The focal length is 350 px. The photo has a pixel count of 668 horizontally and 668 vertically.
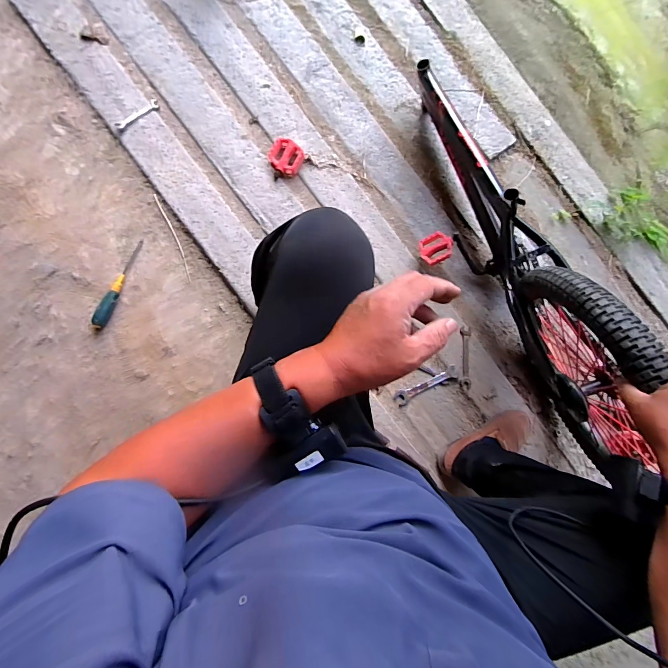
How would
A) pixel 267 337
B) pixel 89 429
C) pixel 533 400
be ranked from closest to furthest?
pixel 267 337 < pixel 89 429 < pixel 533 400

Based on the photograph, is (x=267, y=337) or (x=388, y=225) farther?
(x=388, y=225)

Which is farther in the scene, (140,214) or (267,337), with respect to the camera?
(140,214)

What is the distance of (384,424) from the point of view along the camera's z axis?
2.781 ft

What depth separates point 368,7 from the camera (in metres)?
0.921

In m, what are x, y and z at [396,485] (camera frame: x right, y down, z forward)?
(0.063, 0.152, 0.351)

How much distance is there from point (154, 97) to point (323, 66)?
0.423 meters

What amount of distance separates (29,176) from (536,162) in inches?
50.29

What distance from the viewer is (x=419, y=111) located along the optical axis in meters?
0.921

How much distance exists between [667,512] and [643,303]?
0.881 m

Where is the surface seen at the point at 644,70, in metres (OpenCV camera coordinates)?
(0.998, -0.848, 1.124)

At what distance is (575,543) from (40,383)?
3.451 feet

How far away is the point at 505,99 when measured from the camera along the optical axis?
3.113ft

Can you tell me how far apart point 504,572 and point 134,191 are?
1011mm

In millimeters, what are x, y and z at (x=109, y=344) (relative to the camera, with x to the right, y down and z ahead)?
(-529, 25, 823)

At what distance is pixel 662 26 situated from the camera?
3.570 feet

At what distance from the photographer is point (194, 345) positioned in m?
0.849

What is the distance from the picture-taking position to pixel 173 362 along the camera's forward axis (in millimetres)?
838

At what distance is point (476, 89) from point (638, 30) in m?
0.733

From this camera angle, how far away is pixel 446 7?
94.3cm

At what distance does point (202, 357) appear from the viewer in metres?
0.854

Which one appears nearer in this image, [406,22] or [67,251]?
[67,251]

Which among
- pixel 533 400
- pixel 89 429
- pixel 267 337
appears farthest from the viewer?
pixel 533 400
